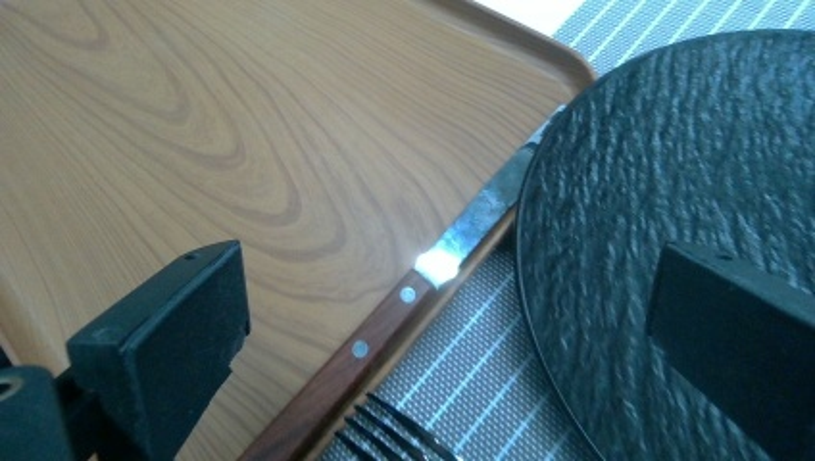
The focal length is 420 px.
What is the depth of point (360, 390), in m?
0.154
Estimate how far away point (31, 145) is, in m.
0.230
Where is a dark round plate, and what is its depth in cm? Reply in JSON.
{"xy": [675, 160], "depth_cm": 16.9}
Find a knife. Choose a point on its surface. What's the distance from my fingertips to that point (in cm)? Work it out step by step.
Where the fingertips would meet: pixel (439, 254), depth ~ 11.2 cm
Knife: pixel (289, 436), depth ~ 14.7 cm
Forward = object depth - fingertip depth = 14.7 - 11.2 = 3.5 cm
Right of the fingertips ~ -5.0 cm
Down from the fingertips ~ 6.7 cm
Distance = sqrt(forward**2 + right**2 + down**2) = sqrt(3.5**2 + (-5.0)**2 + 6.7**2) = 9.1 cm
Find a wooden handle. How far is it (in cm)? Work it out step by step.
Position in the image: (310, 413)
Edge pixels: (326, 363), (358, 391)
Size in the image = sqrt((358 - 326)**2 + (391 - 363)**2) = 43 px
True size ~ 1.6 cm
Distance = focal length * true size / size in the image = 420 * 1.6 / 43 = 15.6 cm
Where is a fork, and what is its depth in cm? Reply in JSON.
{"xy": [381, 433], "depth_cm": 15.5}
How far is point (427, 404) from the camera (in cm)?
15.9
